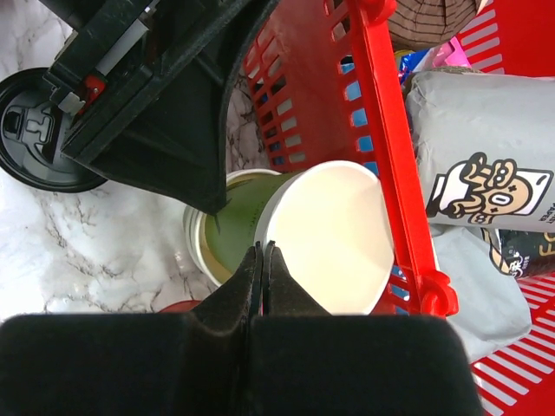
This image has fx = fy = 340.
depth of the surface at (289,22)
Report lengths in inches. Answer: Approximately 9.3 in
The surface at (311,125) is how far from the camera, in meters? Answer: Approximately 0.255 m
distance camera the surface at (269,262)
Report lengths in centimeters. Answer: Approximately 12.4 cm
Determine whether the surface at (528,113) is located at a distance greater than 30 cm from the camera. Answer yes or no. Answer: No
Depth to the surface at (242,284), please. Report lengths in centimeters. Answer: Approximately 10.1 cm
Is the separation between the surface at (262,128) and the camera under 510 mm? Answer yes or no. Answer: Yes
